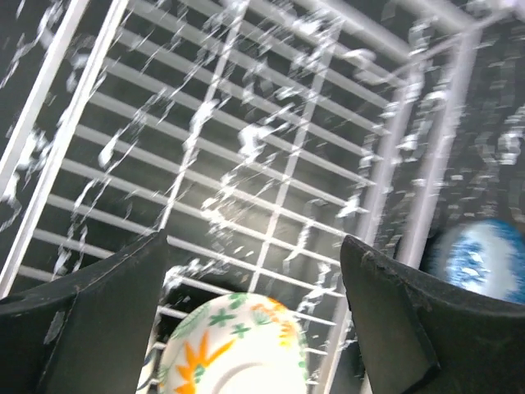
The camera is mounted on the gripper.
Is the blue-patterned white ceramic bowl seen at 478,256 beyond where the jaws end up after a 0.2 m advance along their pointing direction? (Y/N) N
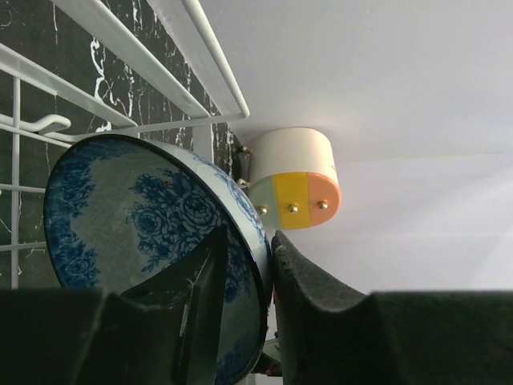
Is the dish rack seen at 91,15 beyond where the jaws end up after a 0.021 m advance along their pointing direction? (Y/N) Y
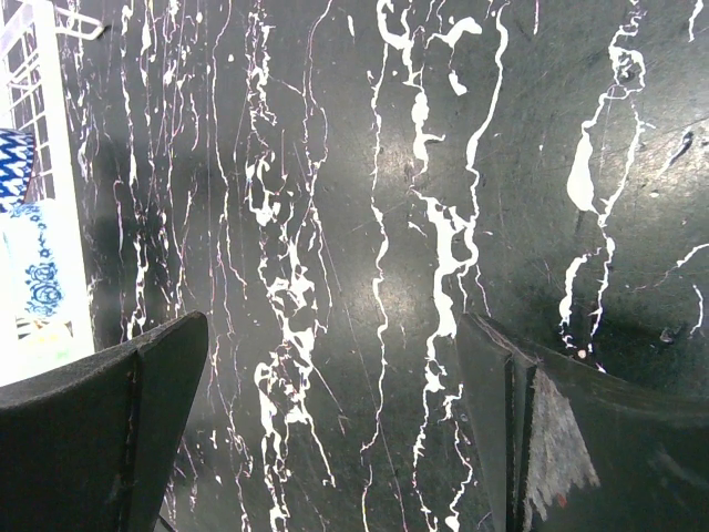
Is the blue-patterned bowl seen at 33,233 beyond where the jaws end up after a 0.4 m advance along their pointing direction? (Y/N) N
